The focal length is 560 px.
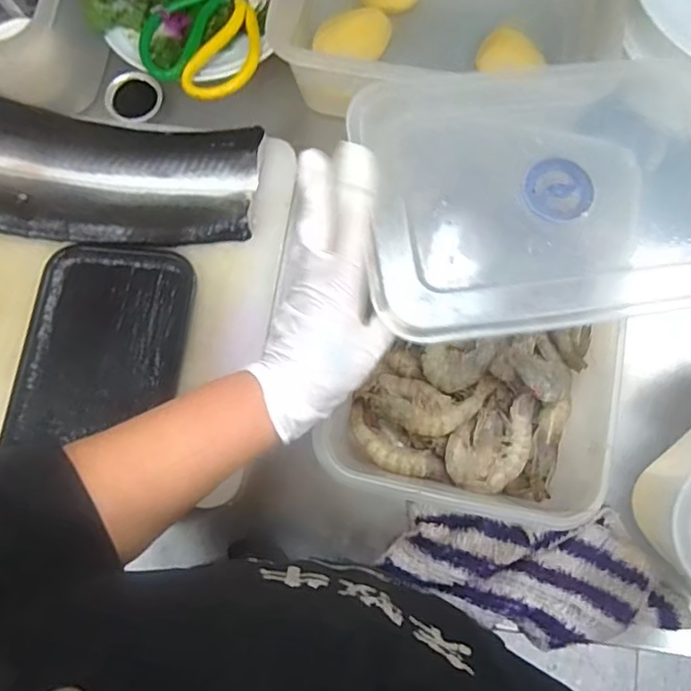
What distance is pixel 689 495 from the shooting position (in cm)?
27.1

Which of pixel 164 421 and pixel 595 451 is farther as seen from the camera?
pixel 595 451

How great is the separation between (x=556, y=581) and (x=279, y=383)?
27.9cm

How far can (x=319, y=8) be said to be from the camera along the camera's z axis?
570 mm

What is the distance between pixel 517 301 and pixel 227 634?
27.0cm

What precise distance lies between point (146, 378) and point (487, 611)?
1.104 ft

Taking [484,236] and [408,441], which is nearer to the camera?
[484,236]

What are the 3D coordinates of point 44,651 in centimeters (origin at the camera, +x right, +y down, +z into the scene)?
(-10.2, 10.4, 20.9)

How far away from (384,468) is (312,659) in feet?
0.786

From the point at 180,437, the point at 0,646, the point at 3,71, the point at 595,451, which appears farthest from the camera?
the point at 3,71

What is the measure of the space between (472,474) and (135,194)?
1.288 ft

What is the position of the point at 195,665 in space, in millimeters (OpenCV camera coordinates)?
(-53, 115, 215)

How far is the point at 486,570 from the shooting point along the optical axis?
45.1cm

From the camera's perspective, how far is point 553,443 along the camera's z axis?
45.1 cm

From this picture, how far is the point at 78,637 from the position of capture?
21.4cm

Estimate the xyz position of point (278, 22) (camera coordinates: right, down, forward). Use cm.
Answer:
(-5.7, -28.6, 50.0)

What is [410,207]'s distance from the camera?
16.40 inches

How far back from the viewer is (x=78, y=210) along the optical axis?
0.541 metres

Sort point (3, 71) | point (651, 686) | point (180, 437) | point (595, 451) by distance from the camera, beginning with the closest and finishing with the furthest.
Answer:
point (180, 437), point (595, 451), point (3, 71), point (651, 686)

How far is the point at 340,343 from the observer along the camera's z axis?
0.367 meters

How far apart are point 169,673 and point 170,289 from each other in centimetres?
35.9

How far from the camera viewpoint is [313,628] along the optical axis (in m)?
0.248

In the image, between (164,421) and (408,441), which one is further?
(408,441)
